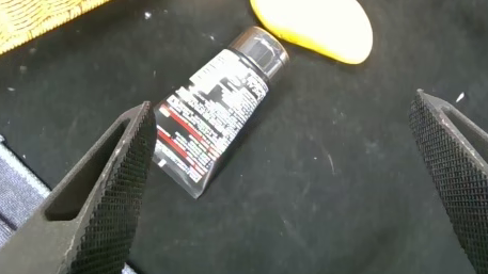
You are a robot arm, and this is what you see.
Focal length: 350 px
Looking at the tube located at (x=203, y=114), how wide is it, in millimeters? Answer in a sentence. A gripper closing on the tube located at (x=203, y=114) needs an opening of about 53 mm.
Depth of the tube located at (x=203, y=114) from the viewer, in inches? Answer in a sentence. Measured from the camera, the tube located at (x=203, y=114) is 10.1 in away.
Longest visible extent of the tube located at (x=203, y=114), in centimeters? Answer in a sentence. Physically, the tube located at (x=203, y=114) is about 13.0 cm in length.
